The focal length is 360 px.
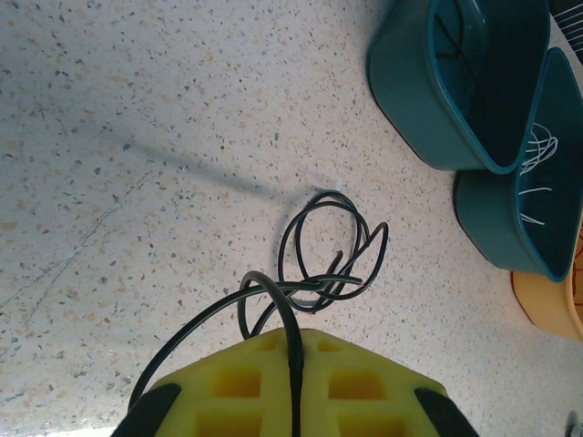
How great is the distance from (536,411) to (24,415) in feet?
1.924

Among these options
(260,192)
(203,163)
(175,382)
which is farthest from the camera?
(260,192)

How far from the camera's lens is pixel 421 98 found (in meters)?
0.256

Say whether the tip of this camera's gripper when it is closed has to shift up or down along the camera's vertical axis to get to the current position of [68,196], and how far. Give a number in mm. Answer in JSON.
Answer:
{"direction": "up", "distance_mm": 44}

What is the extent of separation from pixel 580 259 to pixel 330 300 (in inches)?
18.84

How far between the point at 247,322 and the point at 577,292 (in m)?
0.514

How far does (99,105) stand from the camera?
17.3 centimetres

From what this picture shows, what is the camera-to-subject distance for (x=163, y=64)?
0.193 meters

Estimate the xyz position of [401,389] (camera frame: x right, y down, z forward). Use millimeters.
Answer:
(19, 30, 62)

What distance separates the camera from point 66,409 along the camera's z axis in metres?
0.161

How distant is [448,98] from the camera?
242 millimetres

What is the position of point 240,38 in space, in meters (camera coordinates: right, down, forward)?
(-0.032, -0.113, 0.222)

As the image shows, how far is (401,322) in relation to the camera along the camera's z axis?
309 millimetres

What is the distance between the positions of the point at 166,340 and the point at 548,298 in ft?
1.404

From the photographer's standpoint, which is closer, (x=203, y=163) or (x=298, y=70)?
(x=203, y=163)

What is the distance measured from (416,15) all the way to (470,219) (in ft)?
0.660

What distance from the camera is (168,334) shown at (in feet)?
0.623

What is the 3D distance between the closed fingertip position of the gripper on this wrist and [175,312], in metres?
0.119

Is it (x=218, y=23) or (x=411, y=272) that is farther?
(x=411, y=272)

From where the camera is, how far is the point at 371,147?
0.960ft

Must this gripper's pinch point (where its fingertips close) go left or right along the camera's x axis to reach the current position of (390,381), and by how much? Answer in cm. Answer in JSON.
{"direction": "right", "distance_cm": 1.7}

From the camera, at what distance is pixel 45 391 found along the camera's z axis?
15.6cm

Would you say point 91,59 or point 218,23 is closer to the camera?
point 91,59

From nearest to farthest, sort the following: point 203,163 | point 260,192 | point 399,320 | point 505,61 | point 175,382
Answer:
point 175,382
point 203,163
point 260,192
point 399,320
point 505,61

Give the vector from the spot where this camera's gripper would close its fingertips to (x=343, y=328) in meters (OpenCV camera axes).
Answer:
(0.038, 0.049, 0.174)

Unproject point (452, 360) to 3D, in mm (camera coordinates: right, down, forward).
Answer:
(164, 146, 358)

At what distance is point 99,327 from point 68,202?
6.1cm
